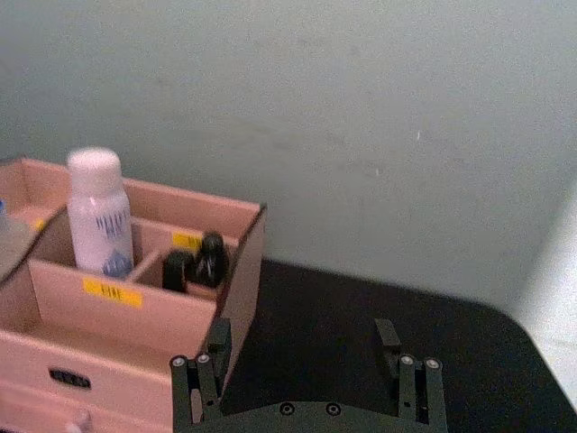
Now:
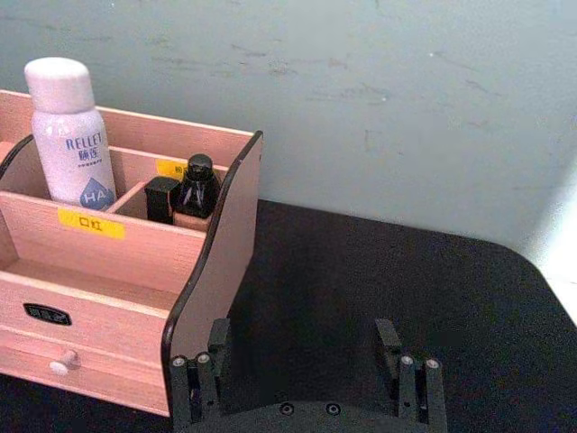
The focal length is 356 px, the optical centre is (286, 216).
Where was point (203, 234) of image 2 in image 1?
[212, 303]
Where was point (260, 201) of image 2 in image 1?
[264, 262]
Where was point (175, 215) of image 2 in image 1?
[188, 284]
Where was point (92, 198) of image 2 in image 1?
[113, 267]
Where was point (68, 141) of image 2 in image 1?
[98, 218]
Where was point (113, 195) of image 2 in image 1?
[131, 263]
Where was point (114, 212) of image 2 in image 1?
[133, 281]
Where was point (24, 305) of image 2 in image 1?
[48, 368]
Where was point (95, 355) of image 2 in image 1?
[108, 418]
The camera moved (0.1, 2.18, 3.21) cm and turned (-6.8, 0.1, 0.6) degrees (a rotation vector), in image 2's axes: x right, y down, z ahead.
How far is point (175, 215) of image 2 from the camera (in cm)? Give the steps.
Match in image 1: (188, 284)
Lens distortion: small
Corrected for the turn = (188, 284) rotated by (6.8, -0.1, -0.6) degrees = (189, 242)
Shift in y = 242 - 215 = 27 px
Pixels from centre = 242 - 216 = 26 px
Depth = (focal length * move down - pixels from centre * move ahead) / shift = (356 * 2.18 - 26 * 3.21) / 27 = (776.08 - 83.46) / 27 = 692.62 / 27 = 25.7 cm
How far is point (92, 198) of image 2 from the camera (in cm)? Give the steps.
Match in image 1: (113, 267)
Lens distortion: small
Corrected for the turn = (113, 267) rotated by (6.8, -0.1, -0.6) degrees = (114, 226)
Shift in y = 226 - 198 = 28 px
Pixels from centre = 226 - 216 = 10 px
Depth = (focal length * move down - pixels from centre * move ahead) / shift = (356 * 2.18 - 10 * 3.21) / 28 = (776.08 - 32.1) / 28 = 743.98 / 28 = 26.6 cm
